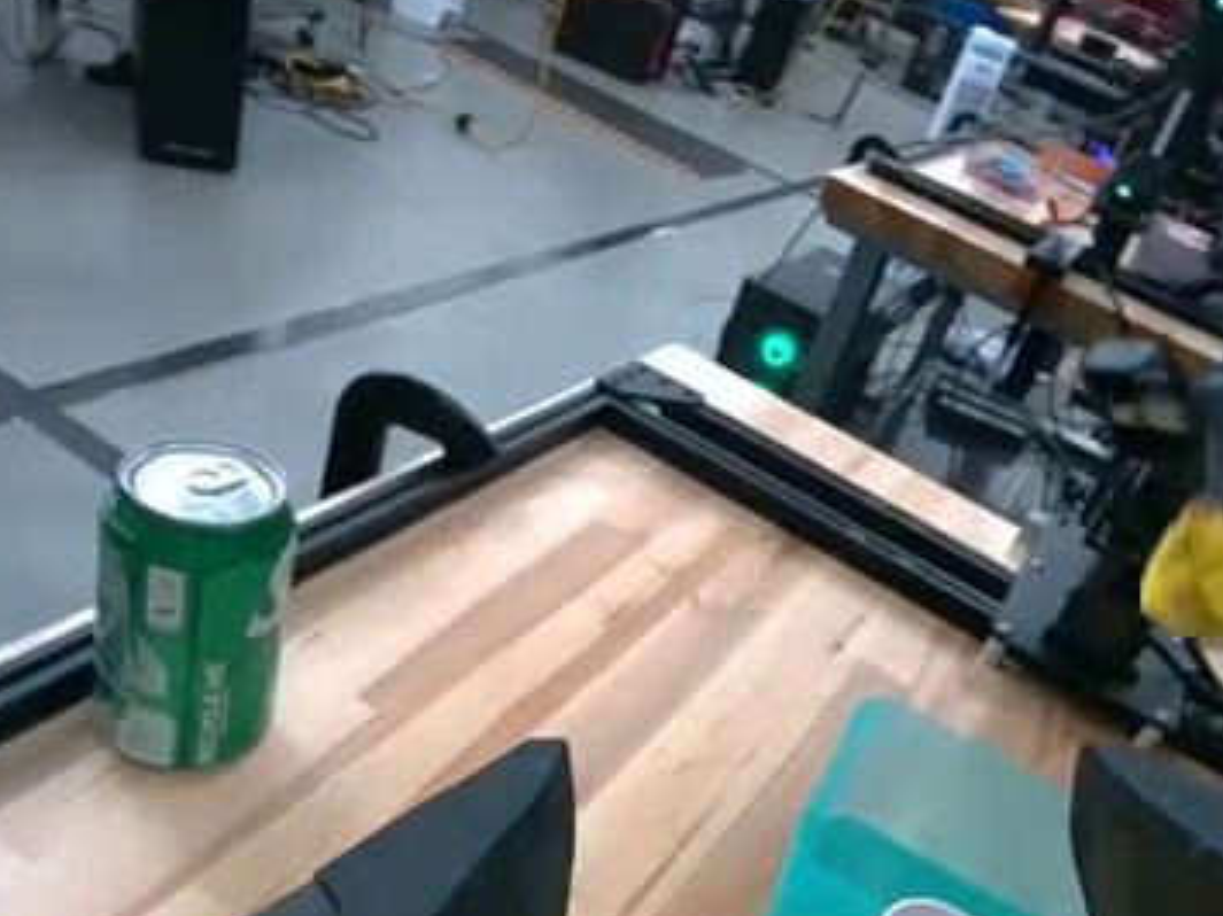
Could you tell me how long the green can is in the real world (inches)?
5.0 inches
How far back from the lens is the yellow candy packet (inches)?
15.0 inches
Report the depth value at the green can. Measure in inches.
14.7 inches
